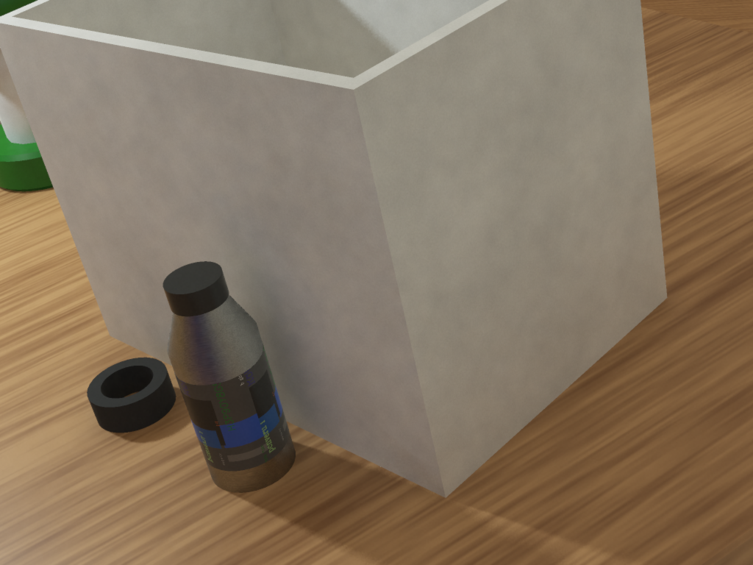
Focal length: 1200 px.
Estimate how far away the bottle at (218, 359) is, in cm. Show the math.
Real size ≈ 12.5 cm
Opposite edges: (187, 264), (261, 487)
Size in pixels = √((261 − 187)² + (487 − 264)²) = 235 px
Depth = focal length × real size ÷ size in pixels = 1200 × 12.5 ÷ 235 = 63.8 cm
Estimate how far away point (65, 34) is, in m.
0.63
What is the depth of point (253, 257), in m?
0.61
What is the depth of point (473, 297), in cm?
57.1
